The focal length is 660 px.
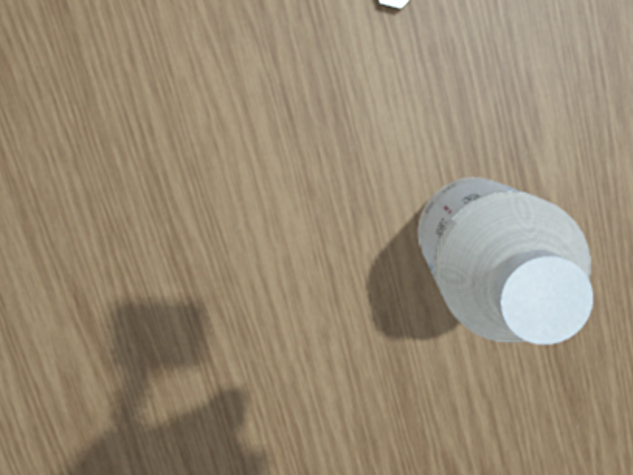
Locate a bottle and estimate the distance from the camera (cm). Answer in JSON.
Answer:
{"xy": [506, 261], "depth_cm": 23.3}

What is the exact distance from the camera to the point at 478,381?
1.269 feet

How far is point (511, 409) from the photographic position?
388 millimetres

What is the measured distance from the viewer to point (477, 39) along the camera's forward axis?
0.358 meters

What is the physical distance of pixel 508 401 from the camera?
0.387 meters

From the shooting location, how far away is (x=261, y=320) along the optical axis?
39.1 cm

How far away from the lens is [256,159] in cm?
37.6

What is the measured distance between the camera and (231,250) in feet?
1.265

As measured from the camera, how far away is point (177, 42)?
0.370 meters

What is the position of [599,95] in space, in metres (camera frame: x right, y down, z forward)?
(0.154, -0.077, 0.357)
